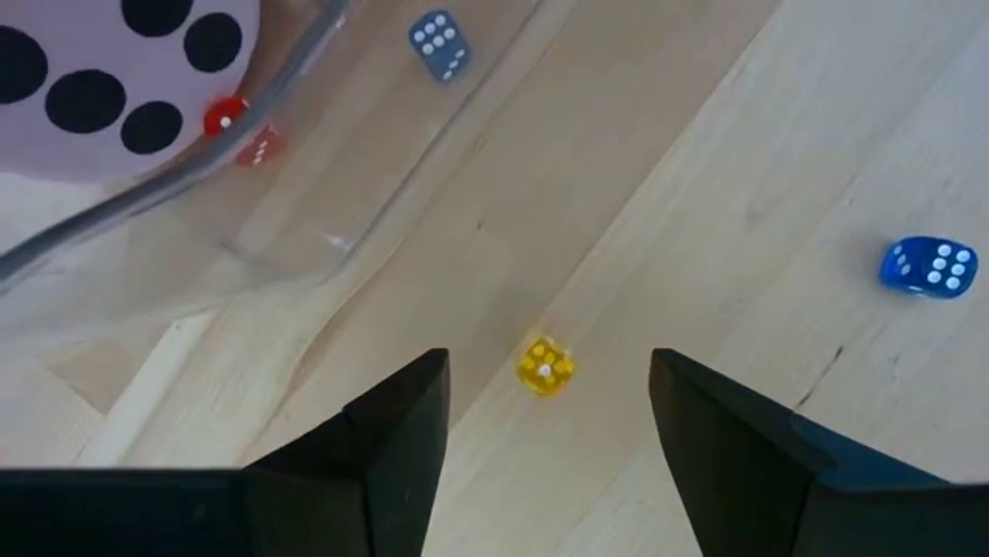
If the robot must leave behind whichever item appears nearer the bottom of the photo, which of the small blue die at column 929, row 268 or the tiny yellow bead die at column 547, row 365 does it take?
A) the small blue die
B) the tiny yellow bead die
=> A) the small blue die
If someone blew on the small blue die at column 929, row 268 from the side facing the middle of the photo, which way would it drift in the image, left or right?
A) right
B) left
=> A) right
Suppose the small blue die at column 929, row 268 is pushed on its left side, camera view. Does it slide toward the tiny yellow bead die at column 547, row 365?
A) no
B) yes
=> A) no
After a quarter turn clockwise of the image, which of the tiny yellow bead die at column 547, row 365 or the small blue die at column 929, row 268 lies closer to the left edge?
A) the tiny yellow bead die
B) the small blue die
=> A) the tiny yellow bead die
